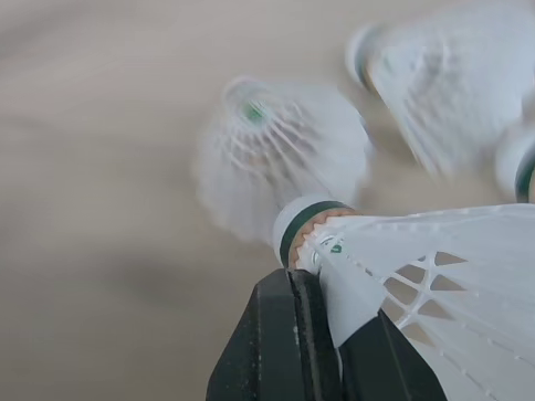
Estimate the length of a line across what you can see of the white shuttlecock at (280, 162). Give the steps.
True size ≈ 7.7 cm
Opposite edges: (199, 152), (367, 173)
Size in the image = √((367 - 199)² + (173 - 152)²) = 169 px
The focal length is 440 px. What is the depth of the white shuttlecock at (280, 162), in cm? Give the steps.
Depth = focal length · true size / size in the image = 440 · 7.7 / 169 = 20.0 cm
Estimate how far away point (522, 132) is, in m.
0.175
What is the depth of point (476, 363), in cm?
10.3
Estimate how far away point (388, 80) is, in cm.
20.3
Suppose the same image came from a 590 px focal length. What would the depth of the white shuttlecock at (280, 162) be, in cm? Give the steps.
Depth = focal length · true size / size in the image = 590 · 7.7 / 169 = 26.9 cm
